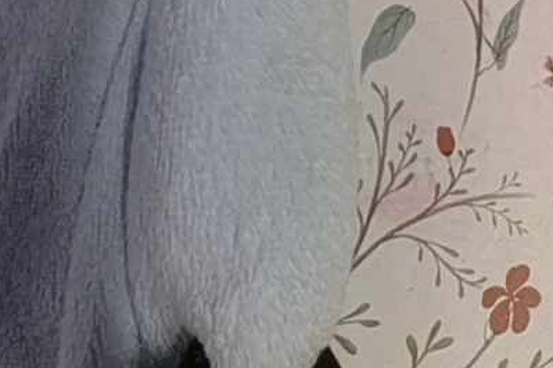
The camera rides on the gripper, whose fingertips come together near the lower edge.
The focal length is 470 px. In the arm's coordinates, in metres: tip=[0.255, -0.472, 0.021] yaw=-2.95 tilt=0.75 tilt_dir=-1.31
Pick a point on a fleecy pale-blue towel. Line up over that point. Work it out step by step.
Fleecy pale-blue towel: pixel (88, 154)
Going straight down, the gripper lands at: (259, 357)
Offset right in the image ≈ -0.043 m
Offset up in the image ≈ 0.047 m
Image right, in the arm's axes = (cos(yaw), sin(yaw)) = (cos(-2.95), sin(-2.95)) = (-0.982, -0.190)
Image up, in the arm's axes = (-sin(yaw), cos(yaw)) = (0.190, -0.982)
Move = offset right × image right + offset up × image up = -0.043 × (-0.982, -0.190) + 0.047 × (0.190, -0.982) = (0.051, -0.038) m
Target = tip + move = (0.255, -0.472) + (0.051, -0.038) = (0.306, -0.510) m
Distance to move = √(0.051² + (-0.038)²) = 0.064 m
Lined up to begin with (within 0.02 m)? 0.064 ≥ 0.02, so no
